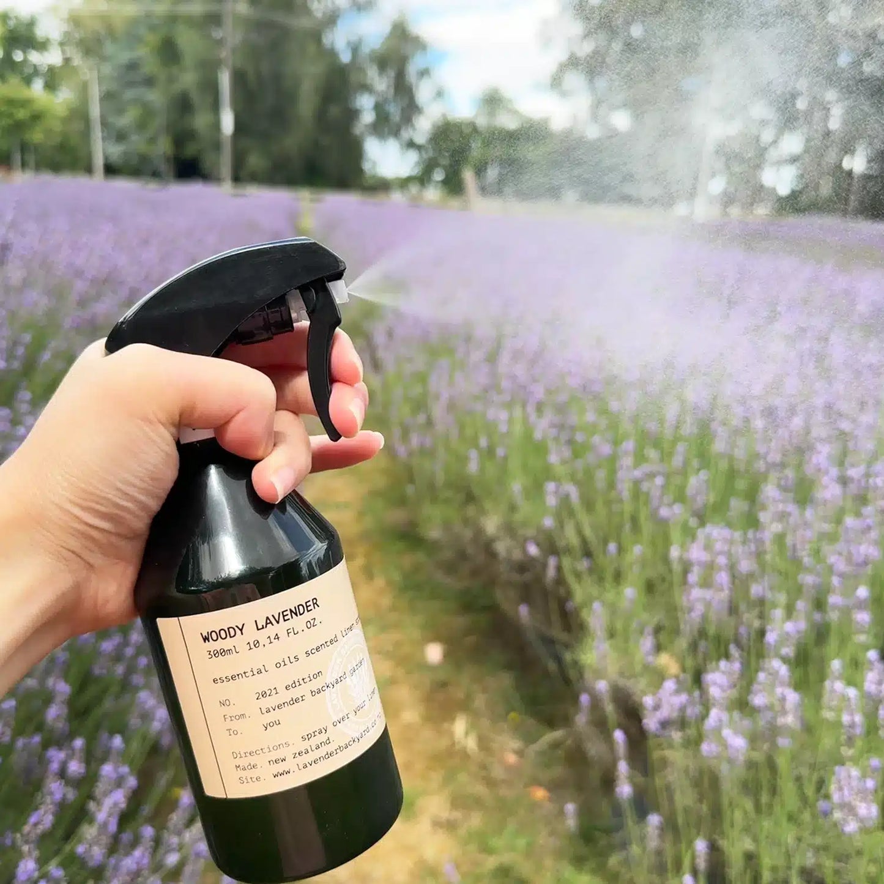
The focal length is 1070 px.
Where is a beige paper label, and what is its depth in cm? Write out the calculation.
Position in the image: (275, 687)
Edges: (199, 768), (355, 600)
Span in the image = √((355 - 199)² + (768 - 600)²) = 229 px
True span ≈ 7.2 cm
Distance from the camera = focal length × true span / span in the image = 1070 × 7.2 / 229 = 33.6 cm
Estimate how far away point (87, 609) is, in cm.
38.8
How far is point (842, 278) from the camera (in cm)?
45.2
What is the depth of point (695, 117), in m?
0.453
